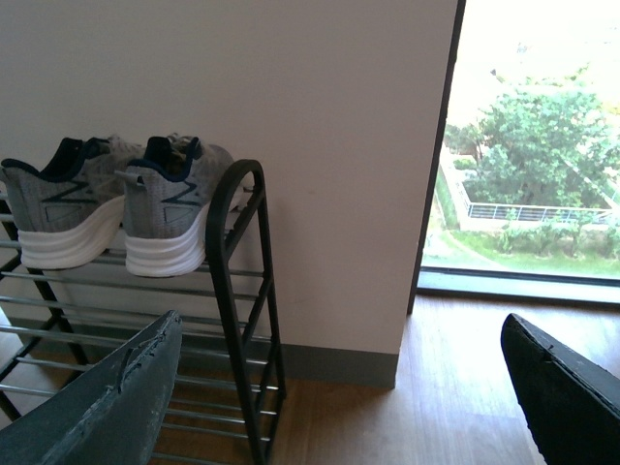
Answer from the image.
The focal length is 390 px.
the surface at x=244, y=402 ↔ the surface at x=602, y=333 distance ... 104.5 centimeters.
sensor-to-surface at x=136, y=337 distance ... 8.6 centimeters.
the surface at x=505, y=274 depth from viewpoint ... 119.3 centimeters.
